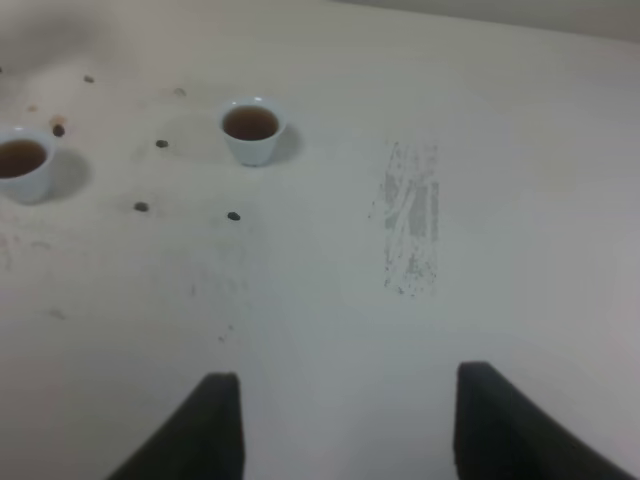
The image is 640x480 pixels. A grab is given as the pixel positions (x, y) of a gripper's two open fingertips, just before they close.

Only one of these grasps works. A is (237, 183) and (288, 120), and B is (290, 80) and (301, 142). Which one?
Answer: A

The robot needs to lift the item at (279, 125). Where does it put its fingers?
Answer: [[206, 148], [301, 144]]

